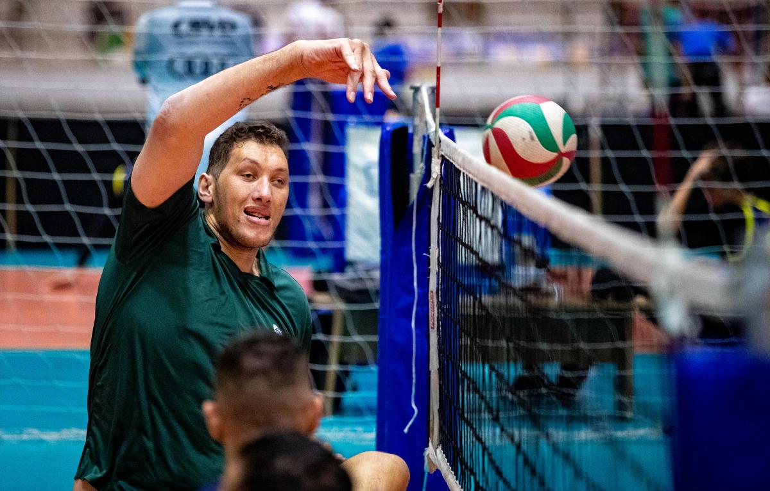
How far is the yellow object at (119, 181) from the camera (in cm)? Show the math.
Opposite edges: (121, 164), (117, 195)
Physical span ~ 28.3 cm
Span in the image = sqrt((121 - 117)**2 + (195 - 164)**2) = 31 px
Focal length ~ 1680 px
Distance = focal length * physical span / span in the image = 1680 * 28.3 / 31 = 1533.7 cm
